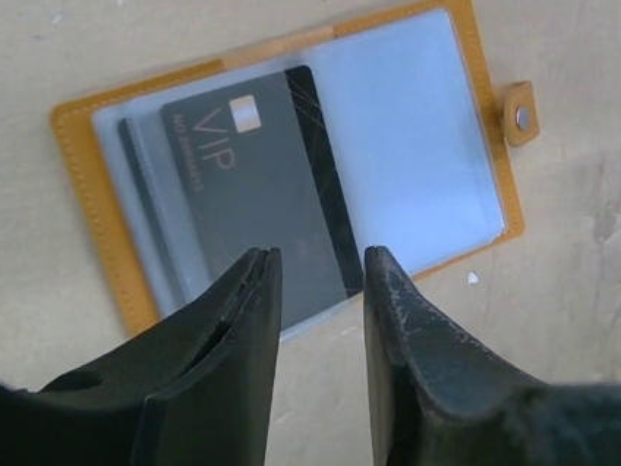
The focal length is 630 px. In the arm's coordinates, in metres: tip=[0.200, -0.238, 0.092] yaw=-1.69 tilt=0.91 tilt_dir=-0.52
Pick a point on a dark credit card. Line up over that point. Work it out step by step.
Dark credit card: pixel (246, 131)
Spot straight below the gripper: (240, 227)
Error right in the picture ≈ 0.001 m
Error up in the picture ≈ 0.031 m
Picture right, in the arm's axes = (cos(yaw), sin(yaw)) = (cos(-1.69), sin(-1.69)) = (-0.119, -0.993)
Picture up, in the arm's axes = (-sin(yaw), cos(yaw)) = (0.993, -0.119)
Move = error right × picture right + error up × picture up = 0.001 × (-0.119, -0.993) + 0.031 × (0.993, -0.119) = (0.031, -0.005) m
Goal = tip + move = (0.200, -0.238) + (0.031, -0.005) = (0.231, -0.243) m
Distance to move = √(0.031² + (-0.005)²) = 0.031 m
Lined up before moving (within 0.02 m)? 0.031 ≥ 0.02, so no
